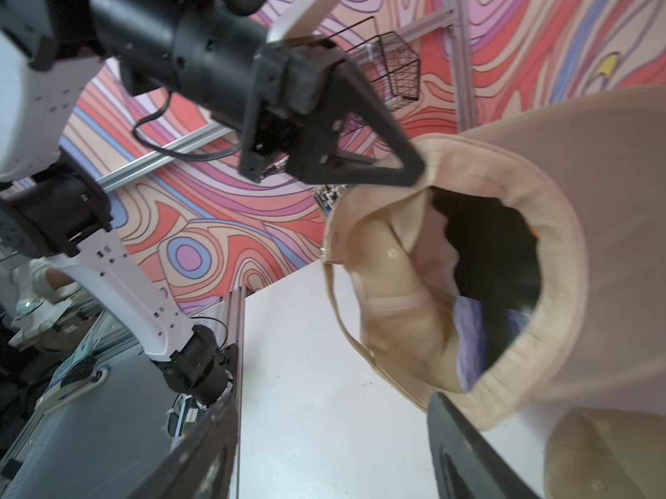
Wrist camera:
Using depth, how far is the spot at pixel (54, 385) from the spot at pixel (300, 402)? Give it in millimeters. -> Looks like 671mm.
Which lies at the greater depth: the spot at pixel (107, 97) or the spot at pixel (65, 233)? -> That's the spot at pixel (107, 97).
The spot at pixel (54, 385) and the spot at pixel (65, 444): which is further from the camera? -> The more distant is the spot at pixel (54, 385).
